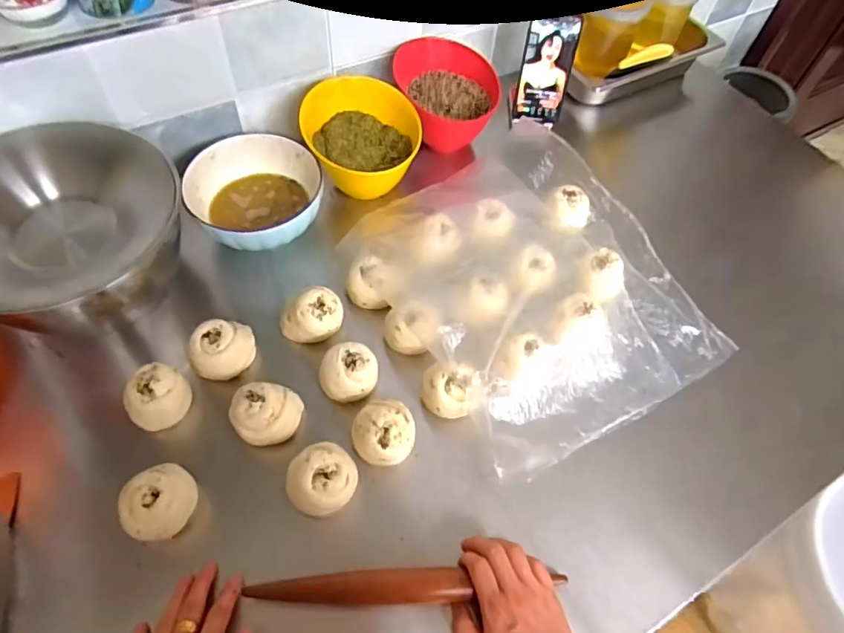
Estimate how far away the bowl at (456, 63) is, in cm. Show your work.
Edges: (445, 38), (445, 153)
True size ≈ 17.9 cm
Size in pixels = 153 − 38 = 115 px
Focal length ≈ 540 px
Distance = focal length × true size ÷ size in pixels = 540 × 17.9 ÷ 115 = 84.1 cm
